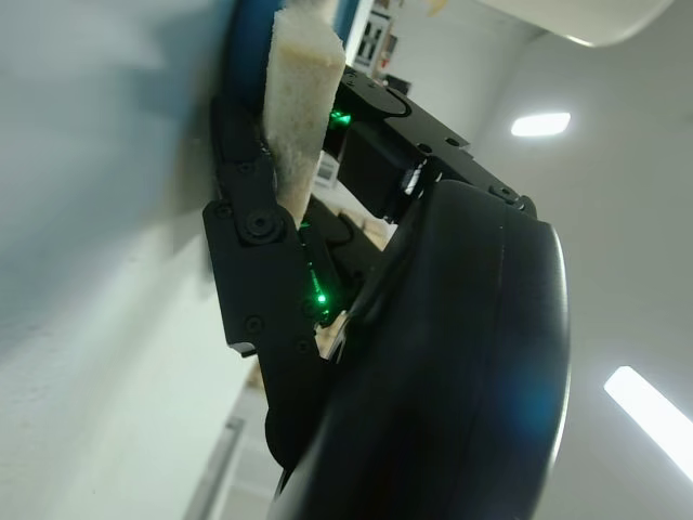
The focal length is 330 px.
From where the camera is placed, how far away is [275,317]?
7.3 centimetres

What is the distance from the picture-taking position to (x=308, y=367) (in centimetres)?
7.0

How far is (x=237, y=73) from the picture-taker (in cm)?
9.8

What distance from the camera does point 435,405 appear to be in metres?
0.05
